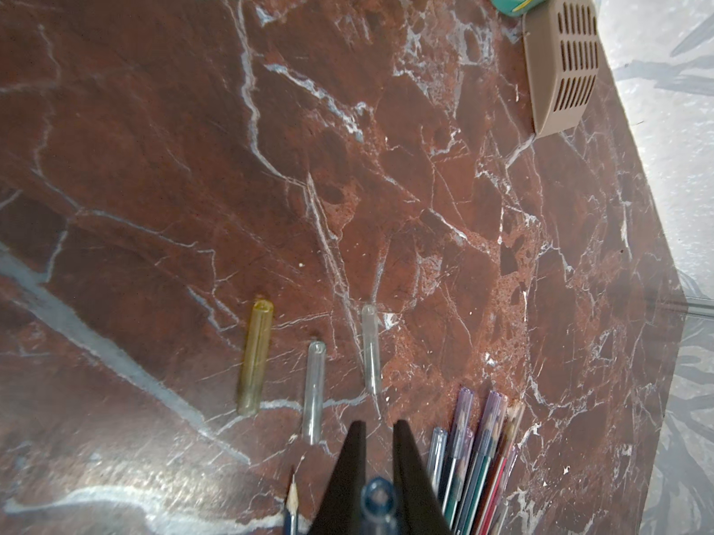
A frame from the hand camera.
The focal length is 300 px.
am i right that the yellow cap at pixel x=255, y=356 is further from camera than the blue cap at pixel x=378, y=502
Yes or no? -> Yes
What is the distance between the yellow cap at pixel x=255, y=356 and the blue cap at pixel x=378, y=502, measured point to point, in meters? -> 0.085 meters
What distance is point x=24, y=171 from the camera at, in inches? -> 4.1 inches
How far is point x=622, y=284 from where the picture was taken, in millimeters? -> 385 millimeters
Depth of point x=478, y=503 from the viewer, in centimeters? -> 24.4 centimeters
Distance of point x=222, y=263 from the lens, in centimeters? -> 13.5 centimeters
